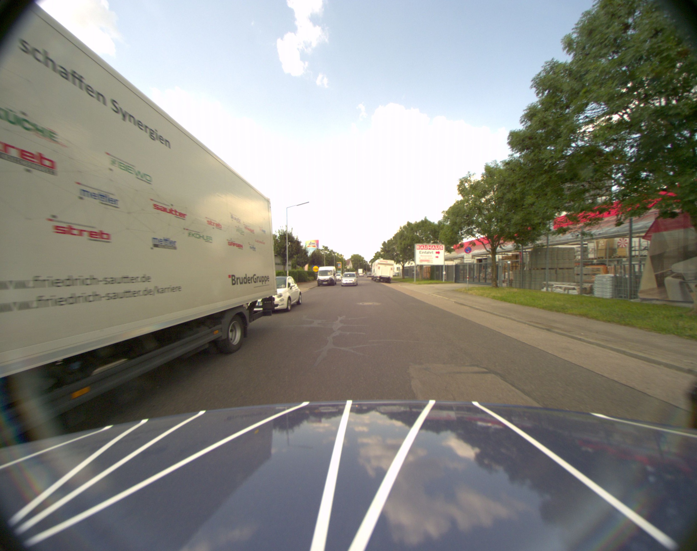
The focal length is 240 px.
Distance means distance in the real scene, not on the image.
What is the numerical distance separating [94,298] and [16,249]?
24.1 inches

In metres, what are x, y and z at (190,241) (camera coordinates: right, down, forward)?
(-2.32, -0.54, 3.55)

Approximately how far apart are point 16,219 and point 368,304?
10.9m

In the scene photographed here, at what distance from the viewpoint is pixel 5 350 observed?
1.63 m

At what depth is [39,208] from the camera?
6.08 ft

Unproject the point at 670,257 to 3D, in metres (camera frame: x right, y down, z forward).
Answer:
(13.36, -0.88, 10.20)

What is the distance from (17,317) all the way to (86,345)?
0.51 metres

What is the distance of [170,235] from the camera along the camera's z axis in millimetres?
3188

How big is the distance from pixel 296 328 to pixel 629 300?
51.9ft

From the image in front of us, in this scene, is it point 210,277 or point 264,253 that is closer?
point 210,277

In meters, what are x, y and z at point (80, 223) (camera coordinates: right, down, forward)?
(-2.34, -0.47, 2.12)

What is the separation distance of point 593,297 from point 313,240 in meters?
44.2

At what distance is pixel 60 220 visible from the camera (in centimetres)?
198

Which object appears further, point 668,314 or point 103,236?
point 668,314

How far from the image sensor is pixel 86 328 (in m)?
2.12

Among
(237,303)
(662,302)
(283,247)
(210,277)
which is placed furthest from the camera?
(283,247)

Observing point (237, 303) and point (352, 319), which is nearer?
point (237, 303)

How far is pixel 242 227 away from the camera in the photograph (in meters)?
5.19

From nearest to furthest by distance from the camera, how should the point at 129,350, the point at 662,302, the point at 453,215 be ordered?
the point at 129,350
the point at 662,302
the point at 453,215

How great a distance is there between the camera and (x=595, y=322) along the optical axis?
26.6 ft

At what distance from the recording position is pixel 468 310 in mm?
11261

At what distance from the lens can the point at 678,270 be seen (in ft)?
32.6

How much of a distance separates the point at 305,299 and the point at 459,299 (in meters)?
9.65
